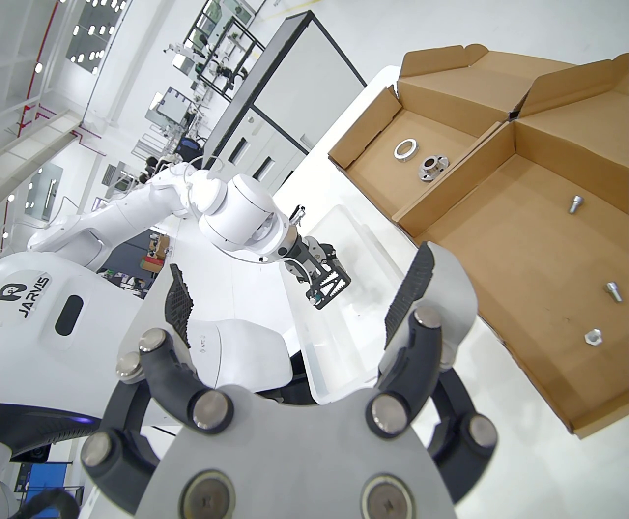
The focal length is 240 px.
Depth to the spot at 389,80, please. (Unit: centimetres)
~65.1 cm

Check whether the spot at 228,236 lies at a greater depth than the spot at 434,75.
no

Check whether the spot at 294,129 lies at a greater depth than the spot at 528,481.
yes

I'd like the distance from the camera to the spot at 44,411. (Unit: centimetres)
~27.7 cm

